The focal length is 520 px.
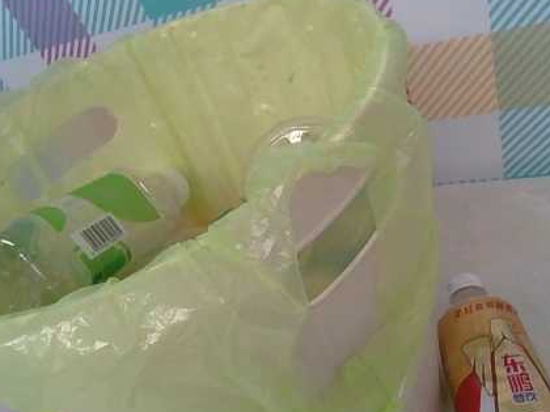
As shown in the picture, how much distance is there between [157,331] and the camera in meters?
0.15

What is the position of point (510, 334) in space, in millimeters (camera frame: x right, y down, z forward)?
(169, 92, 352)

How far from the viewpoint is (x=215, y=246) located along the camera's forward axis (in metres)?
0.15

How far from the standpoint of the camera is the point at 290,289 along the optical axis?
148mm

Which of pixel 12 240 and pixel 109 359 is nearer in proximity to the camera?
pixel 109 359

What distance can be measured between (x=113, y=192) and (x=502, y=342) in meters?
0.28

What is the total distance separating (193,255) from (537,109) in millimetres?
479

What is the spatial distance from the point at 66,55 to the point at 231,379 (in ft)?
1.97

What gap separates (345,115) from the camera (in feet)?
0.61

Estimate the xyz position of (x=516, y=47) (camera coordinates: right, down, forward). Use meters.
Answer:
(0.231, -0.152, 0.484)

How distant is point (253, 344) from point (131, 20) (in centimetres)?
53.1

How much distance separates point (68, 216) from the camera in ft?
0.98

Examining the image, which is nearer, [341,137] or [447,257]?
[341,137]

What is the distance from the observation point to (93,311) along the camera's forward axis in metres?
0.15

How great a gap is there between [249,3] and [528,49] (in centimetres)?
29.3

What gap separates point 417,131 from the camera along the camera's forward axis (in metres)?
0.20

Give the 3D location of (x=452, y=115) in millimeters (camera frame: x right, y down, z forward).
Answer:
(192, -98, 550)

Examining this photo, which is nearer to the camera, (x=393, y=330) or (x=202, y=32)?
(x=393, y=330)

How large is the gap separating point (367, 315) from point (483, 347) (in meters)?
0.18

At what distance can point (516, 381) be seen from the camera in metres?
0.32

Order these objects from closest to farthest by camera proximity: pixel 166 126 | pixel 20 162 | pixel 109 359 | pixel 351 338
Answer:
pixel 109 359, pixel 351 338, pixel 20 162, pixel 166 126

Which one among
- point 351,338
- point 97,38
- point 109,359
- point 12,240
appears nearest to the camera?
point 109,359

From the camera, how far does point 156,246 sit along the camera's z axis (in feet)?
1.10
